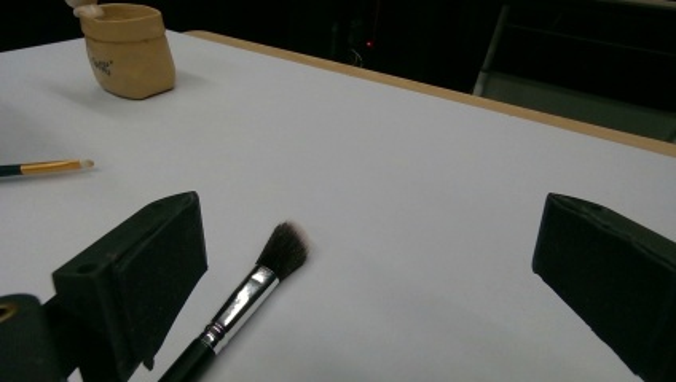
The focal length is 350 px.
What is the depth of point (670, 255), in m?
0.062
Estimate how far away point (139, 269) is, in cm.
6.3
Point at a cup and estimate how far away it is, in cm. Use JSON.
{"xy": [125, 38], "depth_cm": 32.3}
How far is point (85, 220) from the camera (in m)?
0.214
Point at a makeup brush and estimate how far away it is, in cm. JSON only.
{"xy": [284, 250], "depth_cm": 18.5}
